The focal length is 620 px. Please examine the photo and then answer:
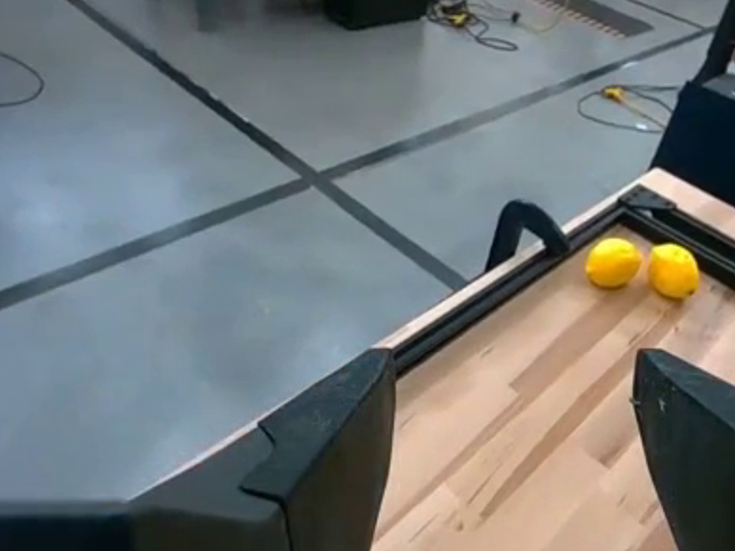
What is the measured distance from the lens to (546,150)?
2.66 metres

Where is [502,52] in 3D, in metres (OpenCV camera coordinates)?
(0.785, -1.295, 3.468)

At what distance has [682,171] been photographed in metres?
1.67

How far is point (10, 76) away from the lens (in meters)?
2.77

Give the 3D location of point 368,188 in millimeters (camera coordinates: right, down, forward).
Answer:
(12, -325, 2327)

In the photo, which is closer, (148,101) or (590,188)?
(590,188)

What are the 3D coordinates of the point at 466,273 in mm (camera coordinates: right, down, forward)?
(330, -6, 1996)

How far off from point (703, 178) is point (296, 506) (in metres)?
1.84

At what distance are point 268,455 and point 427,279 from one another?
1.90 m

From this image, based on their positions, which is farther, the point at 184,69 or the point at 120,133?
the point at 184,69

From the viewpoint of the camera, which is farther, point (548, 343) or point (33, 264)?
point (33, 264)

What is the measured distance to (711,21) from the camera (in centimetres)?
435.5

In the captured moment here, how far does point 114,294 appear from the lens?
1.85m

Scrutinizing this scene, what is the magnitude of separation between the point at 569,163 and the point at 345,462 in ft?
8.90

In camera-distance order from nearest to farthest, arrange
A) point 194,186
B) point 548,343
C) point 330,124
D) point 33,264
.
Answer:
point 548,343 → point 33,264 → point 194,186 → point 330,124

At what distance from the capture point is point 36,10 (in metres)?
3.32

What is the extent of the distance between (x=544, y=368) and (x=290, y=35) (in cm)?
317.5

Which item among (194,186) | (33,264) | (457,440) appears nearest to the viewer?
(457,440)

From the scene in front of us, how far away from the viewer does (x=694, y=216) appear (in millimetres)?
759

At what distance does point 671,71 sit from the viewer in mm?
3504

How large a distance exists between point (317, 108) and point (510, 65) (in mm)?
1235

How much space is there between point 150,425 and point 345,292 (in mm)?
646

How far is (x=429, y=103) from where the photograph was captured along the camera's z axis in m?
2.91
